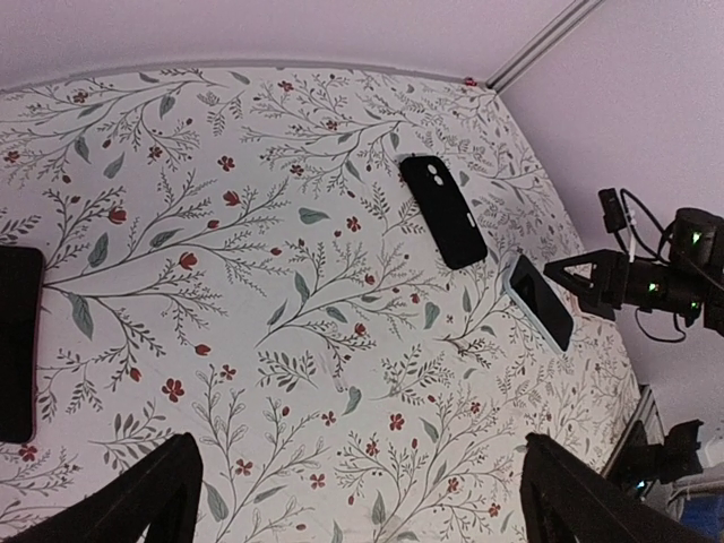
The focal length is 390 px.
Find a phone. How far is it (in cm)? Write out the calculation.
Pixel: (425, 174)
Endpoints: (418, 156), (471, 264)
Size in the image = √((471 − 418)² + (264 − 156)²) = 120 px
True size ≈ 15.3 cm
Distance = focal length × true size ÷ size in the image = 390 × 15.3 ÷ 120 = 49.7 cm
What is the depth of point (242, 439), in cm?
26.6
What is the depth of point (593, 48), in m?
0.57
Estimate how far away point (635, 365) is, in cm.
65.3
